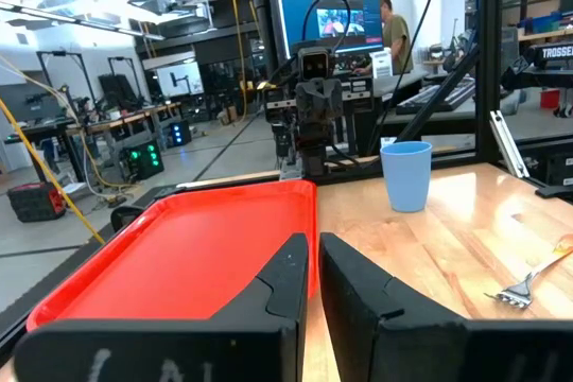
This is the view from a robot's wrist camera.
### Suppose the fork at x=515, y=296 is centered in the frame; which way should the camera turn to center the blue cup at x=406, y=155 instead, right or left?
left

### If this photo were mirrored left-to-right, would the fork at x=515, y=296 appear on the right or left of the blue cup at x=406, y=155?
left

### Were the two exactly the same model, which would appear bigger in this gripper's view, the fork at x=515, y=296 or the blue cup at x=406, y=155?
the fork

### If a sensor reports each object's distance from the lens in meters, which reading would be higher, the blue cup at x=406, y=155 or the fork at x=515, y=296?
the blue cup

